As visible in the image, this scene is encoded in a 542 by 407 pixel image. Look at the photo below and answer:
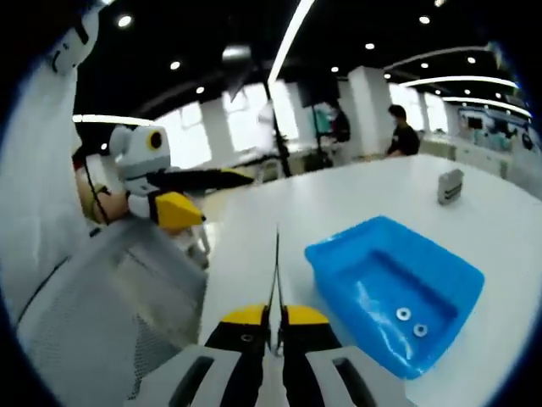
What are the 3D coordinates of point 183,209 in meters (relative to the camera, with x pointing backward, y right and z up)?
(-0.132, -0.073, 0.005)

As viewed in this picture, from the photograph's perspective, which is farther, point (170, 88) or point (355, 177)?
point (170, 88)

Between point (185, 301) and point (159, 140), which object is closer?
point (159, 140)

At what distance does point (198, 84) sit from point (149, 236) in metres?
3.98

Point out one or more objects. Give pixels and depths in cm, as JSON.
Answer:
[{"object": "container", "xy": [394, 287], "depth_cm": 15.8}]

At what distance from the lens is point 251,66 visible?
0.53 metres

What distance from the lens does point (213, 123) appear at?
143.10 inches

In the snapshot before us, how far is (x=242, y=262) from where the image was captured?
0.940 feet

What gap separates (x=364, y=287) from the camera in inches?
6.90

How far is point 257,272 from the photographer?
0.836 feet

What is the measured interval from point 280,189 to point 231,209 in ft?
0.63

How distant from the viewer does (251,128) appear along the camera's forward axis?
3.76 m

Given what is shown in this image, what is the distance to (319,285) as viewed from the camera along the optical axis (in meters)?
0.19

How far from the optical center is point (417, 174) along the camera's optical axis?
1.592 feet

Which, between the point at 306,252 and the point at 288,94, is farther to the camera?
the point at 288,94

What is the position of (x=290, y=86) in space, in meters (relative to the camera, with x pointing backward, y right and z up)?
(-3.432, 0.407, 3.066)

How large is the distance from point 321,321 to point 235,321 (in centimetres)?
4.4

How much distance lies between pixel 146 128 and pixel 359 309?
0.29 m
